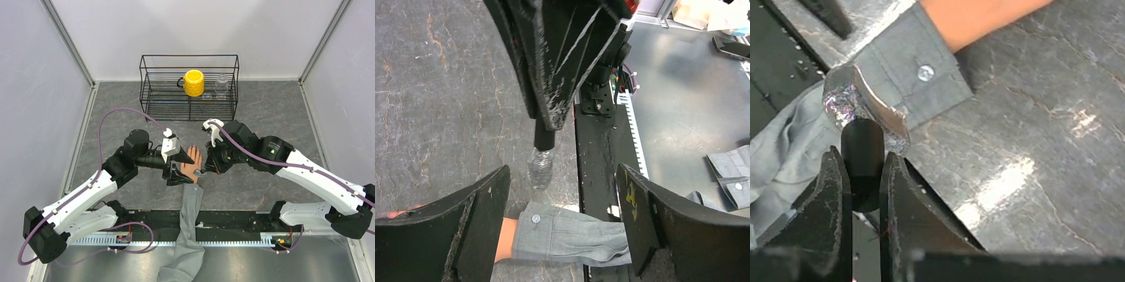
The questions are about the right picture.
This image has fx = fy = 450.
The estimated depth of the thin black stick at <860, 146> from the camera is 15.0 centimeters.
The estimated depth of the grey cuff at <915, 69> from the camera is 33.1 centimeters.
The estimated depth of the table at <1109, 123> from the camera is 35.3 centimeters.
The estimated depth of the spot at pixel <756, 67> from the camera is 40.8 centimeters.
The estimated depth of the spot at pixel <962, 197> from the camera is 39.1 centimeters.
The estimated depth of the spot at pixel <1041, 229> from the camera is 38.2 centimeters.
